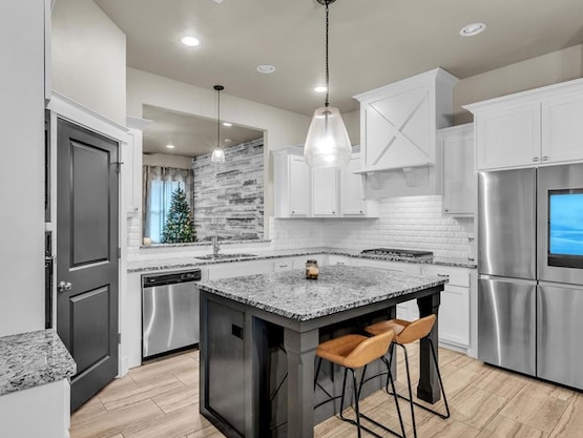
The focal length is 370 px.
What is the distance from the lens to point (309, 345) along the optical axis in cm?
181

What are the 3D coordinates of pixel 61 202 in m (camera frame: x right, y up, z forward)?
(-1.52, 0.11, 2.40)

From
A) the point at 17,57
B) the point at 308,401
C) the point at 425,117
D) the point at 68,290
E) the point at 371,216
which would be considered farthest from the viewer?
the point at 371,216

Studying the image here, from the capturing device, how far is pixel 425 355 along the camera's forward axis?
268 centimetres

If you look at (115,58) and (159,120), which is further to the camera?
(159,120)

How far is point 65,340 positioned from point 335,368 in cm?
184

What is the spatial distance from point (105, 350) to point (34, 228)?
75.6 inches

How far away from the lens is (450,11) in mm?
2966

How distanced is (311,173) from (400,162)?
145 cm

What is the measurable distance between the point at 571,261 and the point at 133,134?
3.95 metres

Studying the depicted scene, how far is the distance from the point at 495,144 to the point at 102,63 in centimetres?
341

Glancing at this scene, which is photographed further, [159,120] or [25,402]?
[159,120]

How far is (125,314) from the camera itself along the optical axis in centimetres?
320

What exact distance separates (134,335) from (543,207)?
3695mm

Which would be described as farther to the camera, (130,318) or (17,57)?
(130,318)

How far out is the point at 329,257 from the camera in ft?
17.4

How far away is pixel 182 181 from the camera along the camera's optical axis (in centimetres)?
858

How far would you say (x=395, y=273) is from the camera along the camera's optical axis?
9.65 feet

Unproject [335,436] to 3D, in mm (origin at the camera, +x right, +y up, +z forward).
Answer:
(274, -1356, 2271)

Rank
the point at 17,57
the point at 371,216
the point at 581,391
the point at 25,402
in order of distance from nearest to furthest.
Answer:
1. the point at 25,402
2. the point at 17,57
3. the point at 581,391
4. the point at 371,216

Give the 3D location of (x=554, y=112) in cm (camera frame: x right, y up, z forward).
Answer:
(215, 86, 309)

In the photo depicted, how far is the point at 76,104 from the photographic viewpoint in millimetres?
2501

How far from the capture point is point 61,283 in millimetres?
2398
